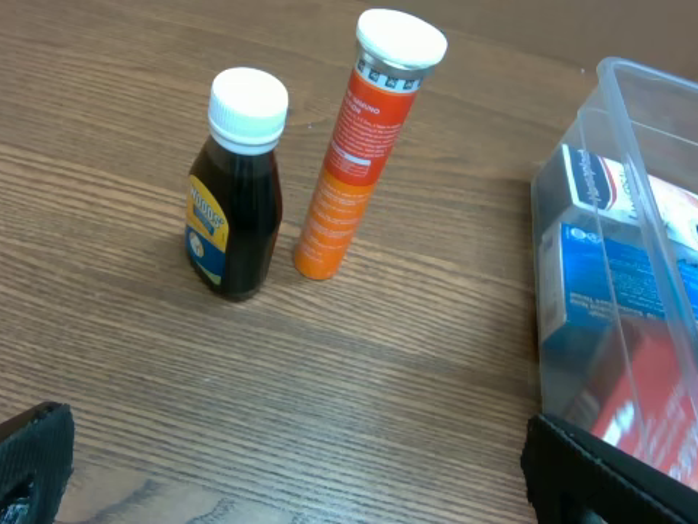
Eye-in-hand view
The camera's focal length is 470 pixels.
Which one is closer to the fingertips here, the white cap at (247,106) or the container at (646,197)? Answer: the white cap
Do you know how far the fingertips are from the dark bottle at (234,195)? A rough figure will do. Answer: 12cm
